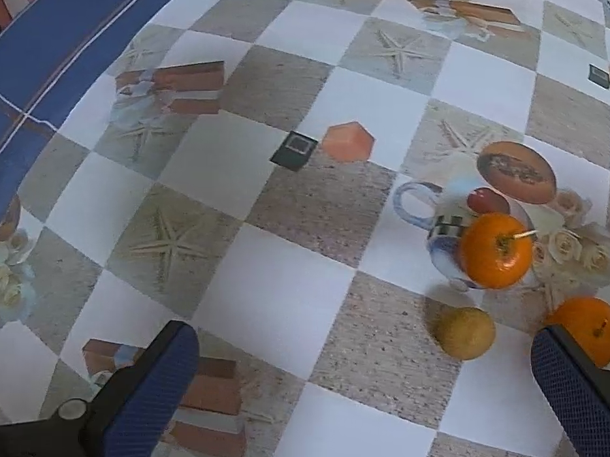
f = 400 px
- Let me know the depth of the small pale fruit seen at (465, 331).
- Around 16.9 centimetres.
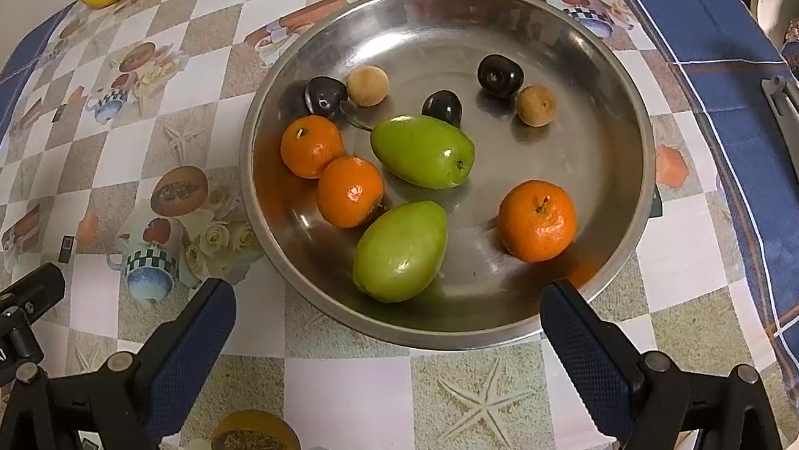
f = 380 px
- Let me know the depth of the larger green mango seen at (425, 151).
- Around 18.6 centimetres.
